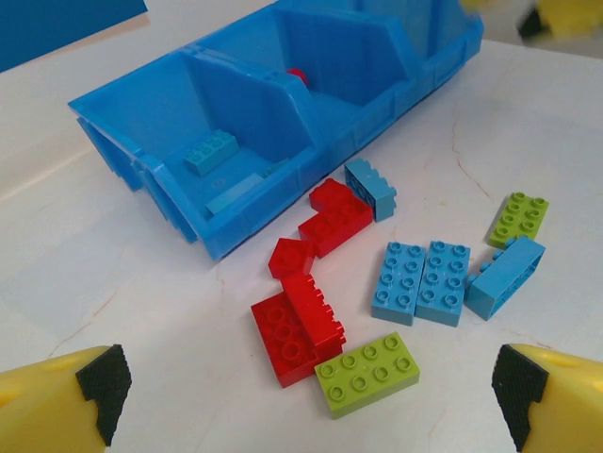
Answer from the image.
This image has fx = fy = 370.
Query: To move the view from the lime green lego located at (361, 377) over to the light blue brick located at (491, 288), should the camera pan left or right?
Result: right
Query: If you removed whichever of the light blue brick located at (491, 288) or the lime green lego located at (361, 377) is further right in the image, which would remain?
Result: the lime green lego
